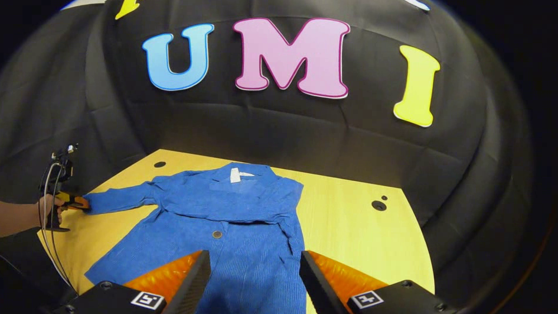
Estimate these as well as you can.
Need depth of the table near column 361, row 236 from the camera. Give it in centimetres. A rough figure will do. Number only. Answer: 40
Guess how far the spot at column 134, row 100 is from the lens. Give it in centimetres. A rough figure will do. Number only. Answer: 65
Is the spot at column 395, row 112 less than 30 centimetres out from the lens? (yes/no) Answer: No
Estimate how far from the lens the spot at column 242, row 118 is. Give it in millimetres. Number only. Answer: 638
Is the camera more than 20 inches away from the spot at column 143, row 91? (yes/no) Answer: Yes
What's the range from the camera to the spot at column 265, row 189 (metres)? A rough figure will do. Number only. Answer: 0.57
